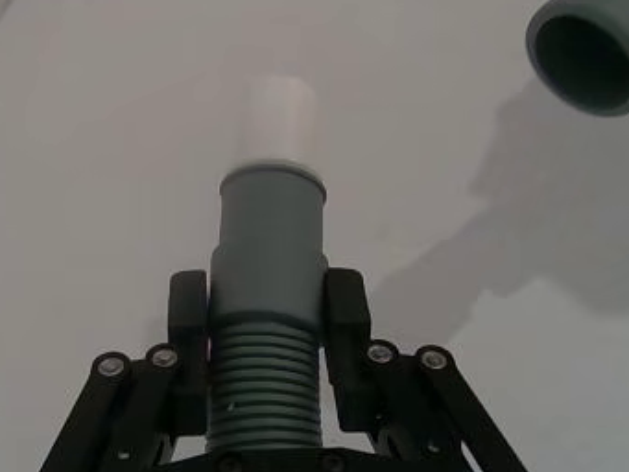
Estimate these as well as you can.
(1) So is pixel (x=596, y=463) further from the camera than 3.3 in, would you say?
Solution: yes
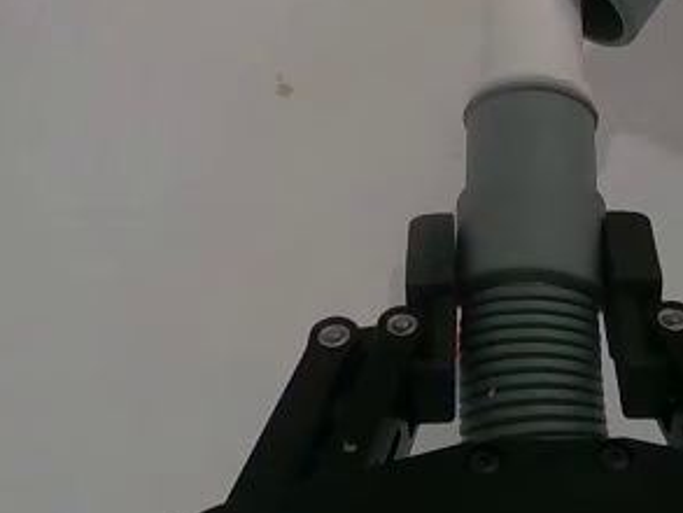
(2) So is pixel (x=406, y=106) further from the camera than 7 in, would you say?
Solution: yes
